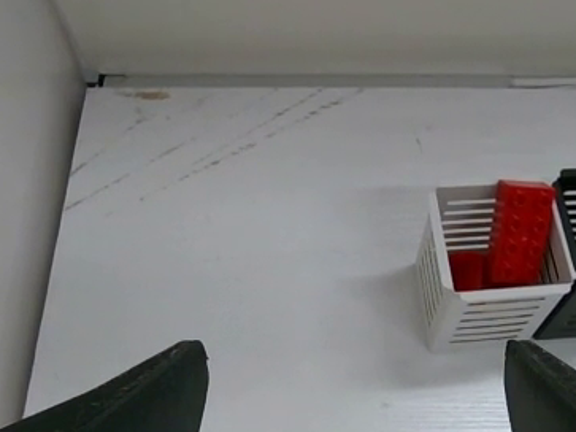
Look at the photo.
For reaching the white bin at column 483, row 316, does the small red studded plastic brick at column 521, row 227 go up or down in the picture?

Down.

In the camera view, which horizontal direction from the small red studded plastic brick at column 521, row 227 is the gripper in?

Left.

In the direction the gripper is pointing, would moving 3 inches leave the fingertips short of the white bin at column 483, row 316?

Yes.

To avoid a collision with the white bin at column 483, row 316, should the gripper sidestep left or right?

Left.

